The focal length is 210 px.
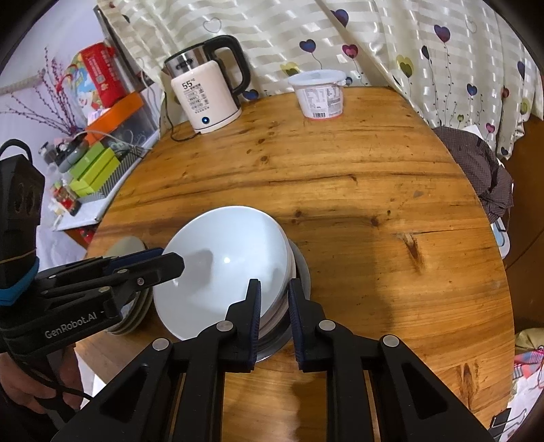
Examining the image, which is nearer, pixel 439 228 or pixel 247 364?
pixel 247 364

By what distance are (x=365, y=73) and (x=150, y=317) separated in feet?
2.541

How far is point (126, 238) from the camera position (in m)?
0.268

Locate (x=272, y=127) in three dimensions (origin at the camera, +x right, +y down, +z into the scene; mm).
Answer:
(1, -218, 402)

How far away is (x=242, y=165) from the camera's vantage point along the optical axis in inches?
13.45

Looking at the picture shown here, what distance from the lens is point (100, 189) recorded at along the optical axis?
0.475 metres

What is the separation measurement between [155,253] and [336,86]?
38.9 centimetres

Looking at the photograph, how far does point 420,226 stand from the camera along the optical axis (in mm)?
189

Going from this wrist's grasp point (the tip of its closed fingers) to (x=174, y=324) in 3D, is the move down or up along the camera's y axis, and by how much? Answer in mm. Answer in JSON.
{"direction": "down", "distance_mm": 30}

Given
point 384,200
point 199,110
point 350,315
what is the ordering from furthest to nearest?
point 199,110
point 384,200
point 350,315

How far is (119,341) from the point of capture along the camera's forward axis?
0.206m

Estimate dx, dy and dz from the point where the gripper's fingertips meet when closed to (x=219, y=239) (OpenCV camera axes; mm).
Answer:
(-46, -29, 47)

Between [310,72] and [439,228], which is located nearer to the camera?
[439,228]

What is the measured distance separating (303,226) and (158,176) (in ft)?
1.232

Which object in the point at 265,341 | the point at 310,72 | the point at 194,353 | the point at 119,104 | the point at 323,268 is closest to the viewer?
the point at 194,353

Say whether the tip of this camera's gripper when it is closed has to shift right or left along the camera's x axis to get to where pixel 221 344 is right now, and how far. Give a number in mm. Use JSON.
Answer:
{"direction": "left", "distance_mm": 20}

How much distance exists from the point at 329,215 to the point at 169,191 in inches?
11.90

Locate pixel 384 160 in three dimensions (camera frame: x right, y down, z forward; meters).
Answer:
(0.164, -0.102, 0.261)

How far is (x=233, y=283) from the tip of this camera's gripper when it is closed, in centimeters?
5.4

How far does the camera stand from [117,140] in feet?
1.842

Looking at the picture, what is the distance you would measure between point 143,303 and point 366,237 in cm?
26.8

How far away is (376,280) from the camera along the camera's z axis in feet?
0.576

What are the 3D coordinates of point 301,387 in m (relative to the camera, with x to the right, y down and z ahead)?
(0.025, 0.133, 0.139)

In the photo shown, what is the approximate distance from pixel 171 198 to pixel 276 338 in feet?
1.035

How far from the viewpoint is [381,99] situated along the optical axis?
1.268 ft

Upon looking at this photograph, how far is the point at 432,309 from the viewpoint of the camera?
14.0 centimetres
